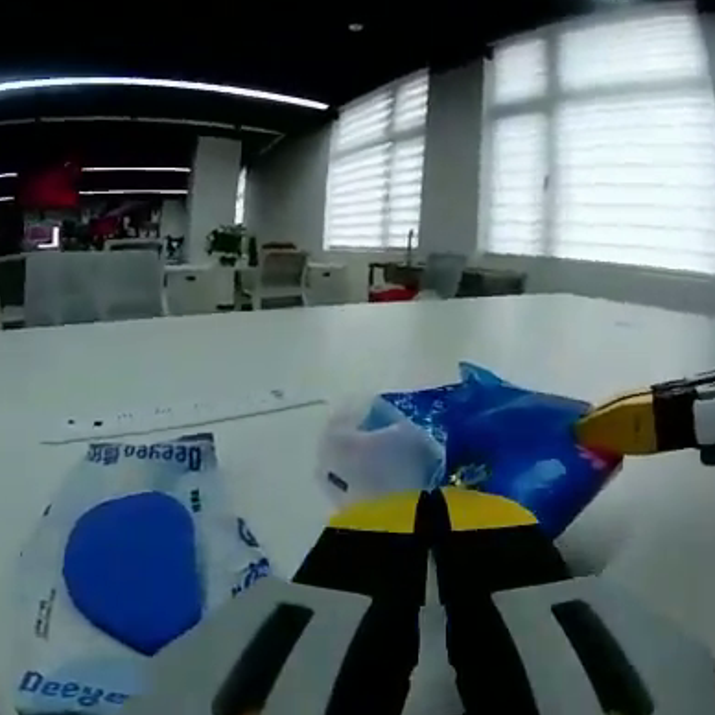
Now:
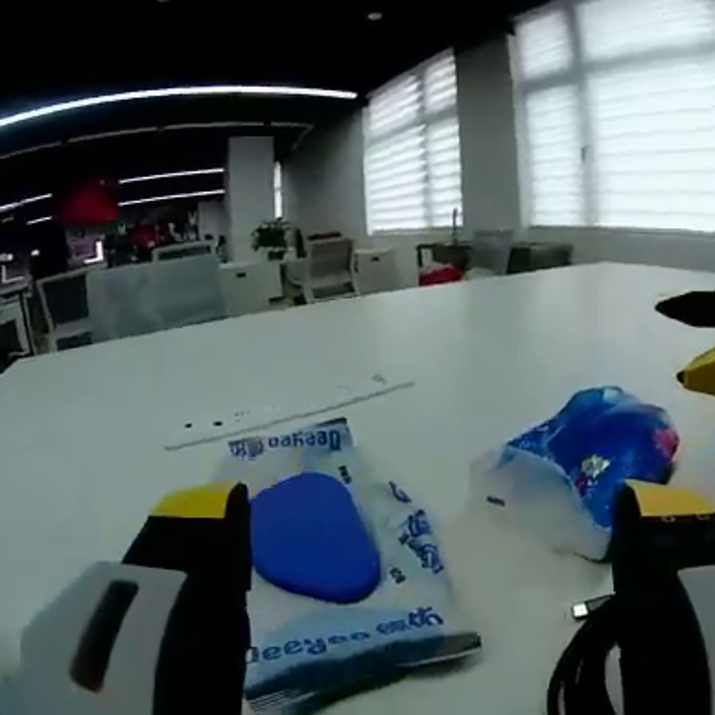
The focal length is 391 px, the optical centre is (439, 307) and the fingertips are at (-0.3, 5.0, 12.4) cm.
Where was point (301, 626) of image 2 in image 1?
[88, 670]
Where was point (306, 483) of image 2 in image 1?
[148, 504]
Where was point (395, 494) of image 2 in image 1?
[241, 534]
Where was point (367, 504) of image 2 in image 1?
[208, 539]
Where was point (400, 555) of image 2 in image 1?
[226, 610]
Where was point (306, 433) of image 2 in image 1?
[165, 446]
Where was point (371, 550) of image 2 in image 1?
[196, 596]
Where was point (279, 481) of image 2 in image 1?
[120, 497]
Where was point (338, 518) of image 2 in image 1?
[169, 551]
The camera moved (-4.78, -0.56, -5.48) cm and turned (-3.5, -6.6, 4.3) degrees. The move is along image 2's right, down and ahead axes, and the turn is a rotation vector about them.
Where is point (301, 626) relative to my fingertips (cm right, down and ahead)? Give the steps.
Match in image 1: (88, 670)
Lens distortion: too large to triangulate
Depth by eye ~ 12.0 cm
Right of the camera ~ -6.0 cm
Down from the camera ~ 14.0 cm
From the fingertips = (right, down, depth) - fingertips = (-6.0, 14.0, 12.0) - (-0.3, 5.0, 12.4) = (-5.7, 9.0, -0.4) cm
If I closed now, would that point be between the fingertips? no
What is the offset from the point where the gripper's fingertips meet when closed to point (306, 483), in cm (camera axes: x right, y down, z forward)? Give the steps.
Match in image 1: (148, 504)
Lens distortion: too large to triangulate
Depth by eye ~ 23.4 cm
Right of the camera ~ -8.9 cm
Down from the camera ~ 11.9 cm
From the fingertips = (right, down, depth) - fingertips = (-8.9, 11.9, 23.4) - (-0.3, 5.0, 12.4) = (-8.6, 6.9, 11.0) cm
If I closed now, would that point be between the fingertips? no
